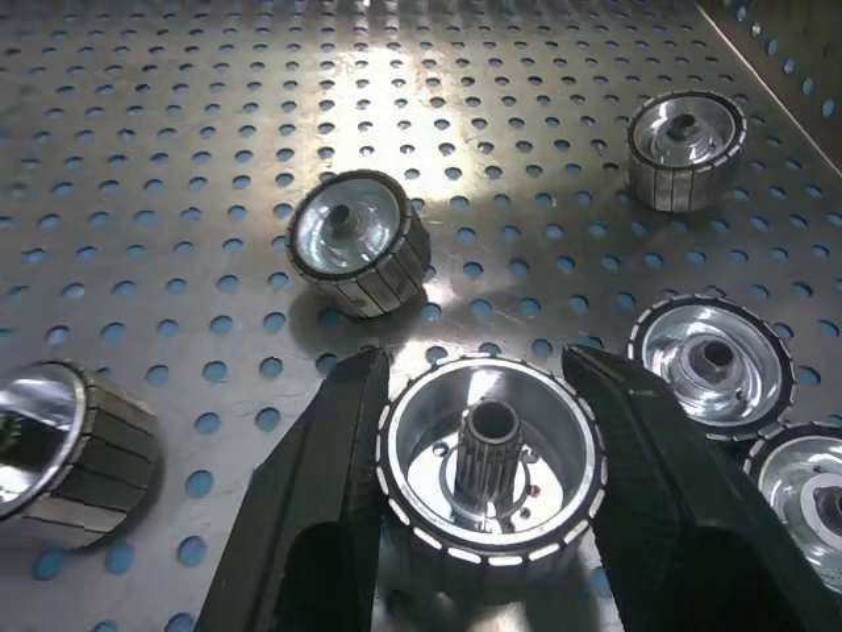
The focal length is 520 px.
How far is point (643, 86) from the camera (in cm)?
22.5
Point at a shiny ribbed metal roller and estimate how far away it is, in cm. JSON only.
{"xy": [491, 462], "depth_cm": 8.0}
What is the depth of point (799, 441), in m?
0.107
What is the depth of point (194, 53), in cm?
22.6
